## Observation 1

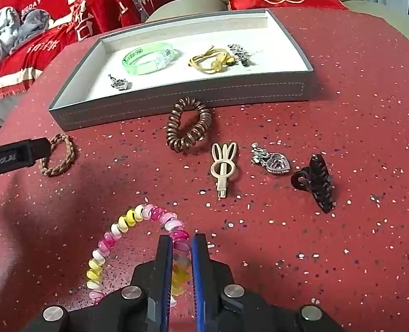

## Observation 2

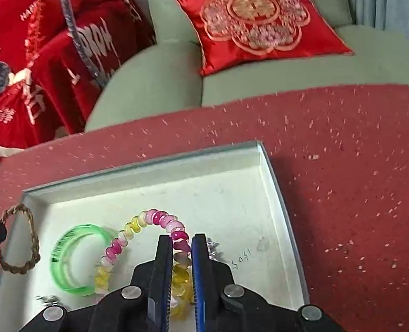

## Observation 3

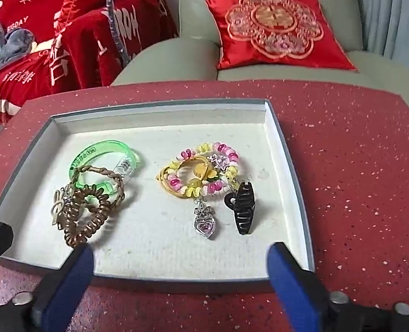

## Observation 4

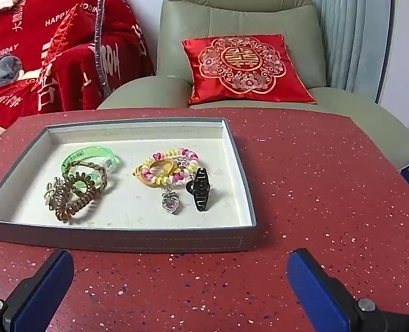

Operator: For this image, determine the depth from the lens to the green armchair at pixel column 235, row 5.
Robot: From where the picture was taken, the green armchair at pixel column 235, row 5 is about 98.6 cm away.
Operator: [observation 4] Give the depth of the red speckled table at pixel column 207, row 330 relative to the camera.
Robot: In camera coordinates, the red speckled table at pixel column 207, row 330 has a depth of 16.7 cm.
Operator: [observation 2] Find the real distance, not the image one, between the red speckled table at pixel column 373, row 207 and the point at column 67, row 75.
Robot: The distance from the red speckled table at pixel column 373, row 207 to the point at column 67, row 75 is 73.3 cm.
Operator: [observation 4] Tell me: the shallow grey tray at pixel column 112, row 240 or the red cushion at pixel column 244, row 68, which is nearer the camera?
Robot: Weighing the shallow grey tray at pixel column 112, row 240 against the red cushion at pixel column 244, row 68 for camera distance, the nearer is the shallow grey tray.
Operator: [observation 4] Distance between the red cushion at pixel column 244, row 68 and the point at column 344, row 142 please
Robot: The red cushion at pixel column 244, row 68 and the point at column 344, row 142 sit about 49.3 cm from each other.
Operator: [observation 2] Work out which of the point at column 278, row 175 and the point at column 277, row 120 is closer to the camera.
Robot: Out of the point at column 278, row 175 and the point at column 277, row 120, closest to the camera is the point at column 278, row 175.
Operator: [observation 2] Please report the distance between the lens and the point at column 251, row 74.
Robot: Looking through the camera, the point at column 251, row 74 is about 56.4 cm away.
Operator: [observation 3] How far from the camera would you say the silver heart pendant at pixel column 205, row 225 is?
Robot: The distance between the camera and the silver heart pendant at pixel column 205, row 225 comes out to 21.2 cm.
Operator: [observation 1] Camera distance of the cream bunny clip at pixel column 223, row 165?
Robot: The distance between the lens and the cream bunny clip at pixel column 223, row 165 is 20.2 cm.
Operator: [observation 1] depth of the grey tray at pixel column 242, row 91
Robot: The range from the camera to the grey tray at pixel column 242, row 91 is 23.8 cm.
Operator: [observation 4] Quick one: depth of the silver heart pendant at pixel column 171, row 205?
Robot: The silver heart pendant at pixel column 171, row 205 appears at a camera distance of 26.7 cm.
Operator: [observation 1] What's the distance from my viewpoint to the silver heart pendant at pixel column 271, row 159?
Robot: The range from the camera to the silver heart pendant at pixel column 271, row 159 is 19.7 cm.
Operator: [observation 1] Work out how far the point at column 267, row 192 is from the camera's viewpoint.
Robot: The z-distance from the camera to the point at column 267, row 192 is 18.7 cm.
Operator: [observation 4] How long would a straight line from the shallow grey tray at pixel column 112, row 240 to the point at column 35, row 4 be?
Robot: The point at column 35, row 4 lies at a distance from the shallow grey tray at pixel column 112, row 240 of about 164.5 cm.
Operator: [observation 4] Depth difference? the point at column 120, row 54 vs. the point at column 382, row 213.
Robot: Compared with the point at column 382, row 213, the point at column 120, row 54 is farther from the lens by 81.7 cm.
